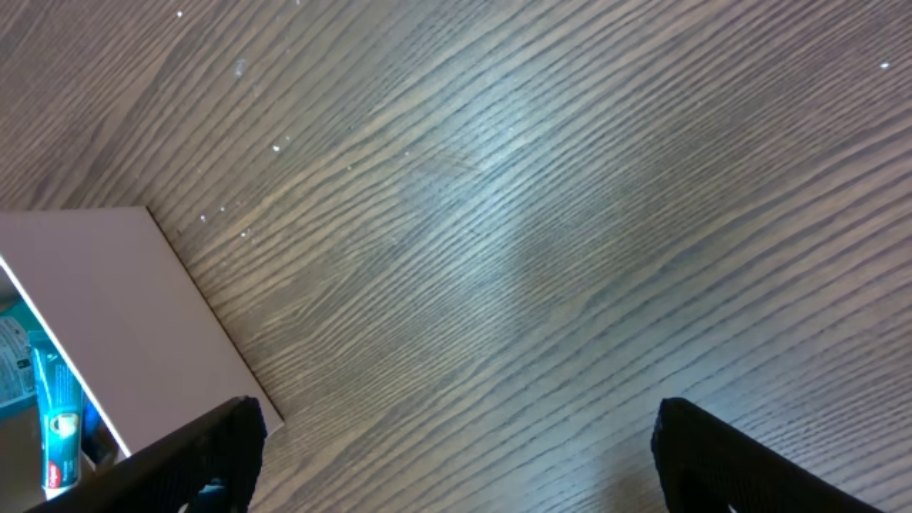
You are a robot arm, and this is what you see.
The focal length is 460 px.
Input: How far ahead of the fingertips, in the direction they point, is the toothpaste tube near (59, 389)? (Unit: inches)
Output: 6.7 in.
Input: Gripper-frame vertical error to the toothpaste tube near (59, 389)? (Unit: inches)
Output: Down: 5.5 in.
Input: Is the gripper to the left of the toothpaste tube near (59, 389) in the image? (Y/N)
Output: N.
